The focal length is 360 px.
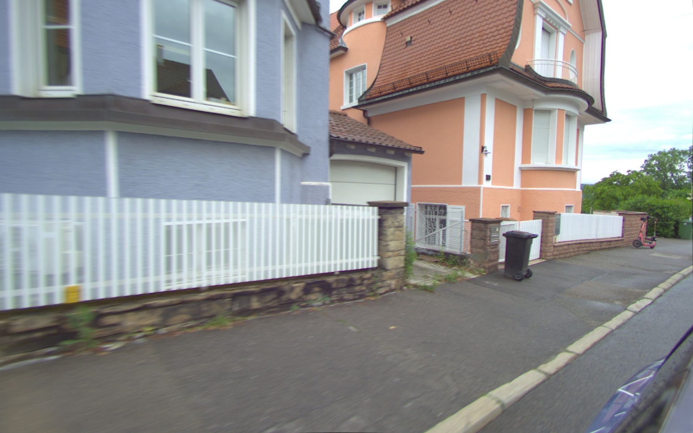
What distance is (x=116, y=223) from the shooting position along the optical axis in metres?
3.28

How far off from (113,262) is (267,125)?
2.53 metres

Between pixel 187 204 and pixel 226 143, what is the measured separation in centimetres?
126

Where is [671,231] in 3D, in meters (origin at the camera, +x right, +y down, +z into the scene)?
(17.87, 0.97, 19.44)

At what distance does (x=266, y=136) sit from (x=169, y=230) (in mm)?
1691

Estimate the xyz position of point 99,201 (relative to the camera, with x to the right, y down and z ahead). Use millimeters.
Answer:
(-2626, -108, 3877)

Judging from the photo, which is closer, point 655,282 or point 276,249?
point 276,249

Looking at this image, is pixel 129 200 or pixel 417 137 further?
pixel 417 137

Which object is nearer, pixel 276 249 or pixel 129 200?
pixel 129 200

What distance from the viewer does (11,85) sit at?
3.99 m

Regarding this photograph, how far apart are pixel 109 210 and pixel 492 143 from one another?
34.8 feet

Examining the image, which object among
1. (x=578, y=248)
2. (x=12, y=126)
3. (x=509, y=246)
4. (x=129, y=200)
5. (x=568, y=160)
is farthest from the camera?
(x=568, y=160)

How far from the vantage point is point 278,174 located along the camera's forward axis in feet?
17.1

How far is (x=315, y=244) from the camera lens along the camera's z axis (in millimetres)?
4741

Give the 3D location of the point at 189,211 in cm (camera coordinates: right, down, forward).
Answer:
(-161, -1, 379)

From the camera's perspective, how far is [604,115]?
15.6 m

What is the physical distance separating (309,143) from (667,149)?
322ft

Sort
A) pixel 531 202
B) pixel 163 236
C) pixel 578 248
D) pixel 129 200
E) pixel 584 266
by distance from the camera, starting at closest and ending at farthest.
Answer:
1. pixel 129 200
2. pixel 163 236
3. pixel 584 266
4. pixel 578 248
5. pixel 531 202

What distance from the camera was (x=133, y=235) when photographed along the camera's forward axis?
386 centimetres

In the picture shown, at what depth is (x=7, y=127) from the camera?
3.95m

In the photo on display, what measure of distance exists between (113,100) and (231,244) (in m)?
1.95

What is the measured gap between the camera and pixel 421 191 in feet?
41.3

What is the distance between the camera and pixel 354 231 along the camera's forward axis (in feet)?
16.9
